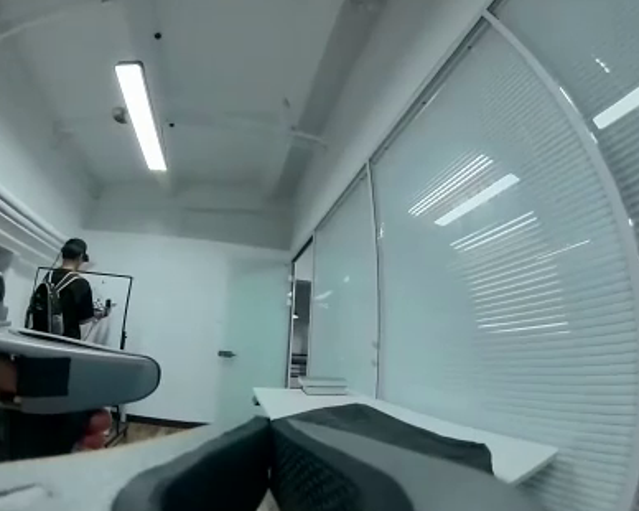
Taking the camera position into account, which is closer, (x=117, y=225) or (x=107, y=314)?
(x=107, y=314)

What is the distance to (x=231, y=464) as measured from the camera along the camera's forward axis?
6.4 centimetres

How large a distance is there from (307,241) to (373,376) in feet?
6.59

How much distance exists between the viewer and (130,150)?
2697 mm

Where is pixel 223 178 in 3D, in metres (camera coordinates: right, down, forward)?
(-1.434, -1.212, 3.607)

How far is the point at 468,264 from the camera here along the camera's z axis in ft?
2.98

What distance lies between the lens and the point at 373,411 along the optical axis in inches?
23.51

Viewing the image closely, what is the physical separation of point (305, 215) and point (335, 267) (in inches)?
50.46

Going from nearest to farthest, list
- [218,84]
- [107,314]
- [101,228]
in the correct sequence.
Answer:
[107,314], [218,84], [101,228]

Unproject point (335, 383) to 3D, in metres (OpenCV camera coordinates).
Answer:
(0.106, 0.705, 1.283)

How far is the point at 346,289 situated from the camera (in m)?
1.86

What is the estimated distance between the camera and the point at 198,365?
8.922ft

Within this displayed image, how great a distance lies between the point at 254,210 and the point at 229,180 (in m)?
0.60

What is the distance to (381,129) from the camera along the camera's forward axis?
166.5 cm

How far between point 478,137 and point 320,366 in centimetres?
191.4

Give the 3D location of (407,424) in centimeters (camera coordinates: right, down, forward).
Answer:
(23.3, 40.2, 52.4)

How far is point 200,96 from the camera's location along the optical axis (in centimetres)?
230.4

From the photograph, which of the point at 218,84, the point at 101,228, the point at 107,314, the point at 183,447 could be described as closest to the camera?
the point at 183,447

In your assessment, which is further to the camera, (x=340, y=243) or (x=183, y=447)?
(x=340, y=243)

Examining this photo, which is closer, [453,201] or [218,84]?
[453,201]

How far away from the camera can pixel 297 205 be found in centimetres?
374.8

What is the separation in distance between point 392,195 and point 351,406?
3.964ft

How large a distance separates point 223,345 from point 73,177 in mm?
3243
